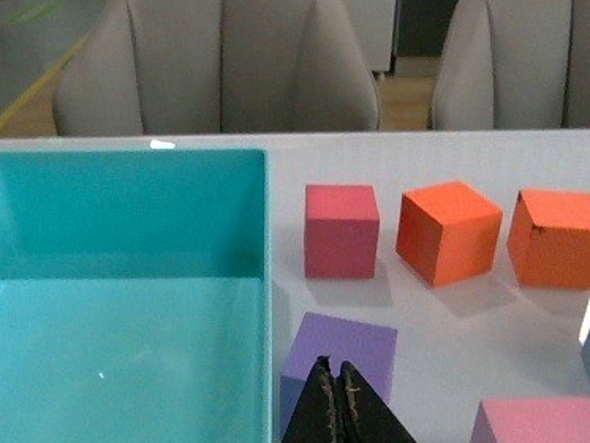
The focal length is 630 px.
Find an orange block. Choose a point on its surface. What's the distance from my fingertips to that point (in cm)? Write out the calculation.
Where the fingertips would meet: at (314, 360), depth: about 10.2 cm
Orange block: at (446, 238), depth: about 49.3 cm
Forward = object depth - fingertip depth = 49.3 - 10.2 = 39.1 cm
Right of the fingertips: about 13.8 cm
Down from the fingertips: about -1.3 cm
Straight-line distance = sqrt(forward^2 + right^2 + down^2) = sqrt(39.1^2 + 13.8^2 + (-1.3)^2) = 41.5 cm
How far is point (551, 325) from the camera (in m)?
0.48
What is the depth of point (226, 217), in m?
0.55
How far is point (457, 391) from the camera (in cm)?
42.3
